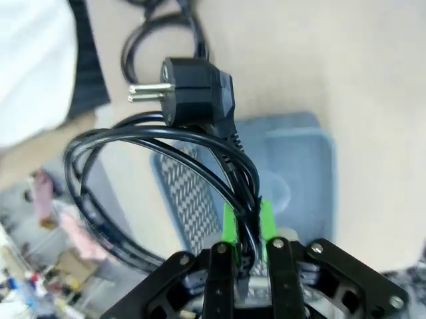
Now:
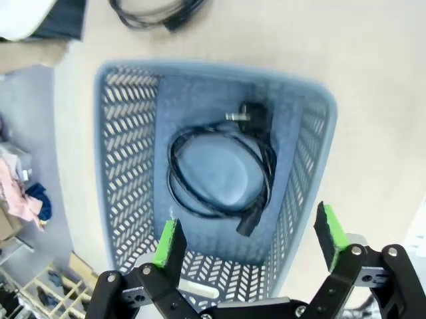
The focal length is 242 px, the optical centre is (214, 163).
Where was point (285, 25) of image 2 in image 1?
[280, 55]
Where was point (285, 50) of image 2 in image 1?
[286, 77]
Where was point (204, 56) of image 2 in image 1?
hidden
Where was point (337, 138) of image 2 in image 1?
[352, 136]
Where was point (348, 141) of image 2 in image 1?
[362, 136]
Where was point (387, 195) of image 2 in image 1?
[408, 168]
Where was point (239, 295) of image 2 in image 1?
hidden
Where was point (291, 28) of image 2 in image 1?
[286, 56]
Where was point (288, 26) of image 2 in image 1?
[282, 56]
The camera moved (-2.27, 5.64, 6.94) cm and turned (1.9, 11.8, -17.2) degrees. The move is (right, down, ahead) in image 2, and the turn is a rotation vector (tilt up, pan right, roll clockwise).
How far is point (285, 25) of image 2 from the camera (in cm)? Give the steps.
In image 1: (280, 55)
Lens distortion: too large to triangulate
Estimated depth ~ 26.0 cm
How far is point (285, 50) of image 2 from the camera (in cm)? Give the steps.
In image 1: (286, 77)
Lens distortion: too large to triangulate
Estimated depth ~ 27.2 cm
